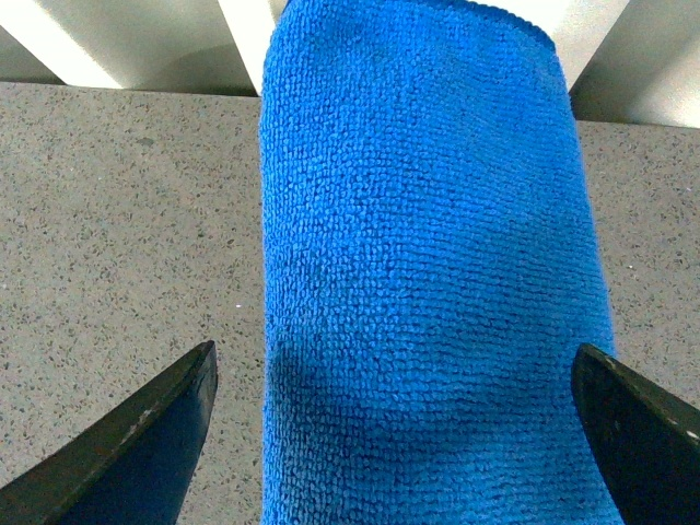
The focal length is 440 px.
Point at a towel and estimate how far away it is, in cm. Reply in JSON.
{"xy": [435, 292], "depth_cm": 10.1}
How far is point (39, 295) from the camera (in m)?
0.268
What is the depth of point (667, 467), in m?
0.074
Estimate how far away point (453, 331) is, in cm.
10.0
